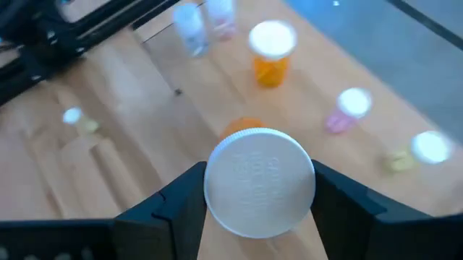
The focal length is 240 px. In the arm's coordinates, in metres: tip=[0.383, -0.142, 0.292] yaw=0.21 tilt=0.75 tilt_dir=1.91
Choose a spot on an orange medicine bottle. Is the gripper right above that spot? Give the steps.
Orange medicine bottle: pixel (260, 181)
Spot straight below the gripper: (259, 171)
Gap right in the picture ≈ 0.001 m
Gap up in the picture ≈ -0.008 m
Picture right, in the arm's axes = (cos(yaw), sin(yaw)) = (cos(0.21), sin(0.21)) = (0.978, 0.208)
Picture up, in the arm's axes = (-sin(yaw), cos(yaw)) = (-0.208, 0.978)
Move = gap right * picture right + gap up * picture up = 0.001 * (0.978, 0.208) + (-0.008) * (-0.208, 0.978) = (0.003, -0.008) m
Target = tip + move = (0.383, -0.142) + (0.003, -0.008) = (0.386, -0.150) m
Distance to move = sqrt(0.003^2 + (-0.008)^2) = 0.009 m
Lined up (within 0.02 m)? 0.009 < 0.02, so yes
